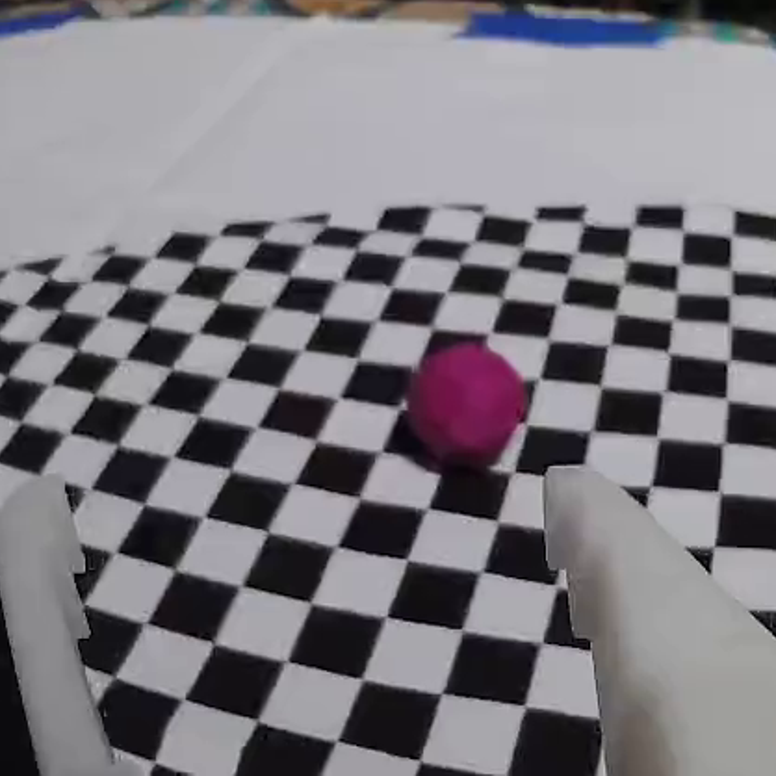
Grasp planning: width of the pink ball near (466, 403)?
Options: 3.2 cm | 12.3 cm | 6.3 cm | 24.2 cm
3.2 cm
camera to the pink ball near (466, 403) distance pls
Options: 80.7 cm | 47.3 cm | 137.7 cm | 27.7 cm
27.7 cm
